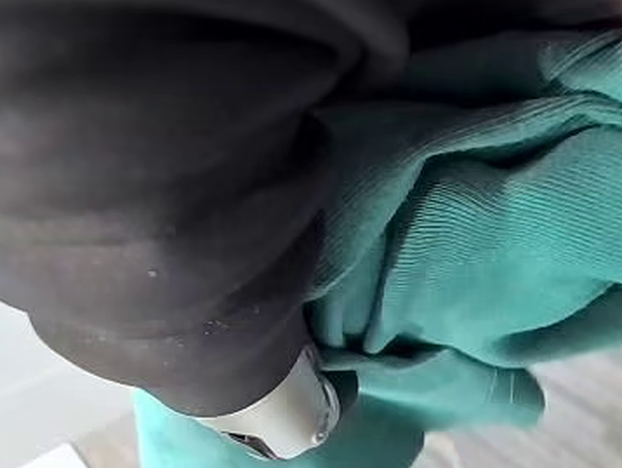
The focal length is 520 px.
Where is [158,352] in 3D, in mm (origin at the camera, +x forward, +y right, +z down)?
(73, -20, 16)

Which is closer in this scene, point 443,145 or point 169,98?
point 169,98

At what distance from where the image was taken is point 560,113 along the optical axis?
80mm

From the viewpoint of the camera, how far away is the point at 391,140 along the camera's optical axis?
0.081 metres

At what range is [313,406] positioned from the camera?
97 millimetres

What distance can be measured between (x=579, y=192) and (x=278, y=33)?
0.191ft

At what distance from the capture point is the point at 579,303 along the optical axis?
106mm

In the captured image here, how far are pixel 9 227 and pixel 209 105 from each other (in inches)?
0.96

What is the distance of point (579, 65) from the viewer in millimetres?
79

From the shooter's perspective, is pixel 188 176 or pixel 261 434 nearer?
pixel 188 176

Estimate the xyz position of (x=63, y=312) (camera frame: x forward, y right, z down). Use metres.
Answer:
(0.067, -0.029, 0.010)

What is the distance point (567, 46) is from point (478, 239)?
0.032m

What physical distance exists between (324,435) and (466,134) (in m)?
0.065

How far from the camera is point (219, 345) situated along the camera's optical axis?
7.4 centimetres

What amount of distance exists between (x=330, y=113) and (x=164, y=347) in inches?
1.65

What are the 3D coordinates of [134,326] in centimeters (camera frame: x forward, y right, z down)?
(6.8, -2.2, 1.2)

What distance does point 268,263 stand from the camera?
6.7 centimetres

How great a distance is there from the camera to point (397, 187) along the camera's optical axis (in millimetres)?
80

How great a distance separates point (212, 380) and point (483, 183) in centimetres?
5.4

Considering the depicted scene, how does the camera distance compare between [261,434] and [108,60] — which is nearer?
[108,60]

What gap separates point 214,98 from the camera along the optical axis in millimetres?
54
